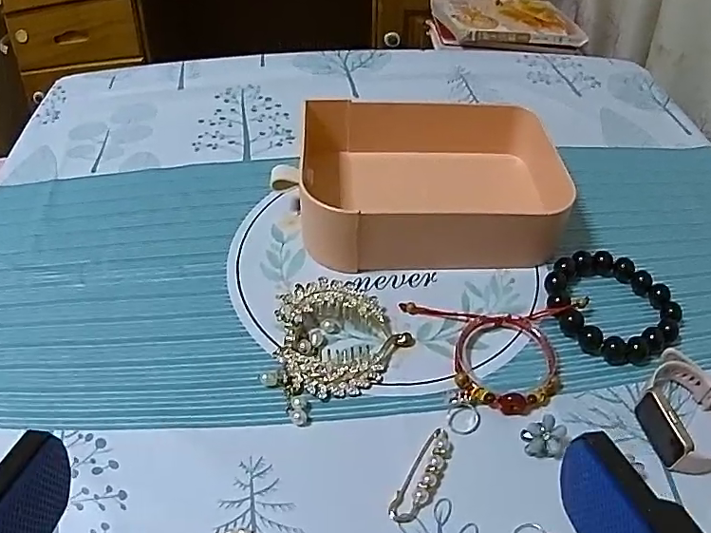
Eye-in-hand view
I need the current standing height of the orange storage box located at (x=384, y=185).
4.7 centimetres
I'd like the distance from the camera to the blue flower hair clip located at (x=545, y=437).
27.7 centimetres
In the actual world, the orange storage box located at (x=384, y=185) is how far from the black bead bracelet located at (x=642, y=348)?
21.5 centimetres
